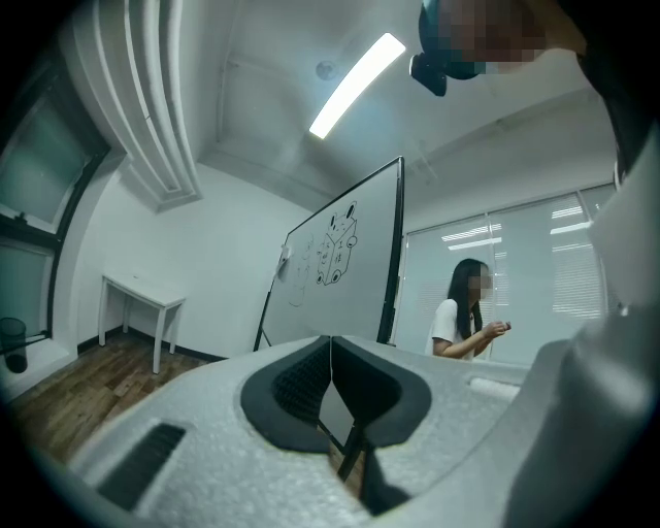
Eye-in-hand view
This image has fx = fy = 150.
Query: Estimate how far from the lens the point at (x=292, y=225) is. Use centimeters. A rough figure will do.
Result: The point at (x=292, y=225) is at a depth of 236 cm.
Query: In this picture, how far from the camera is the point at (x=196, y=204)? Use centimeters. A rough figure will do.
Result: The distance from the camera to the point at (x=196, y=204) is 167 cm.
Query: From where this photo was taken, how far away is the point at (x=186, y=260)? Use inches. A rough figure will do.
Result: Looking through the camera, the point at (x=186, y=260) is about 62 in away.
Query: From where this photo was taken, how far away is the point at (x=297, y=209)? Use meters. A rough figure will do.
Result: The point at (x=297, y=209) sits 2.43 m from the camera.
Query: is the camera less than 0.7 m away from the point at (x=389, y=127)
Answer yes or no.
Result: no
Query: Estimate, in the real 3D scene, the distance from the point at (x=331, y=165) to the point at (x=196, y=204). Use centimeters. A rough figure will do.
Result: Going straight from the point at (x=331, y=165) to the point at (x=196, y=204) covers 231 cm.
